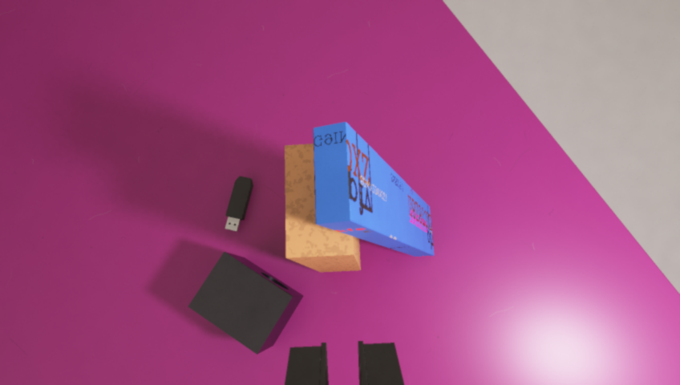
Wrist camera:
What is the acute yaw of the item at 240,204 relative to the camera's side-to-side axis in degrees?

78

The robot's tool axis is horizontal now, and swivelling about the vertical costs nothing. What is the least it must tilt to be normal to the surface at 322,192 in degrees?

73

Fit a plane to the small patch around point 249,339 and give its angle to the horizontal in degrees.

0

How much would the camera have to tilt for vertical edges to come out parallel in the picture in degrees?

76

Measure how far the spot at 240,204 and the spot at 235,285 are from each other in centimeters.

9.3

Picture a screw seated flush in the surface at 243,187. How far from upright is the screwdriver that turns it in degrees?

0

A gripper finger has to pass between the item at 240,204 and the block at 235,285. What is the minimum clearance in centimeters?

2.5

